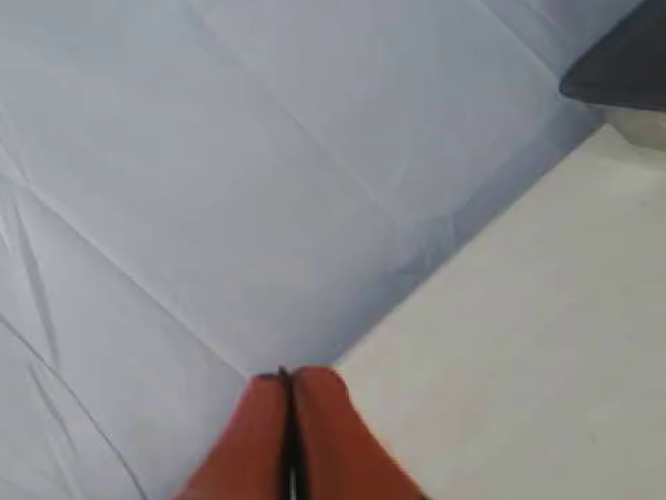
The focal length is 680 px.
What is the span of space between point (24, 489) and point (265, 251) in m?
0.430

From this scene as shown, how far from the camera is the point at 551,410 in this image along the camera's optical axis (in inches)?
17.84

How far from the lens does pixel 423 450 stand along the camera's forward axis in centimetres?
51.5

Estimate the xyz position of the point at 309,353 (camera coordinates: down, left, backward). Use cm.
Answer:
(12.3, 2.8, -80.7)

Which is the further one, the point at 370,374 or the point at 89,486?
the point at 89,486

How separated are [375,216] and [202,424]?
328 millimetres

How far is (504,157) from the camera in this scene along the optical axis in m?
0.760

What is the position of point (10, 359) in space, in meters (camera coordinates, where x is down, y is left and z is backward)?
(0.128, 0.376, -0.779)

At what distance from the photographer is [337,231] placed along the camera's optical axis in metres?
0.769

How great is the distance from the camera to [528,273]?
59.6 centimetres

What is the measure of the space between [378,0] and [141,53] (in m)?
0.249

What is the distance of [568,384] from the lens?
46.1 cm

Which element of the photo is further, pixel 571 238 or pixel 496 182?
pixel 496 182

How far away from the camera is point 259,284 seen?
0.779 meters

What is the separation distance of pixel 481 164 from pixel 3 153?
515mm

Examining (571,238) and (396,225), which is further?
(396,225)

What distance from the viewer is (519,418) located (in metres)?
0.468

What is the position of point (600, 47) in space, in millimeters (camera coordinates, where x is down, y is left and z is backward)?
(-186, -245, -648)

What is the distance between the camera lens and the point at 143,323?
781 mm

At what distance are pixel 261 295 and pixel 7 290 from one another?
0.286 metres

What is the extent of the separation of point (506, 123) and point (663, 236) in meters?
0.278
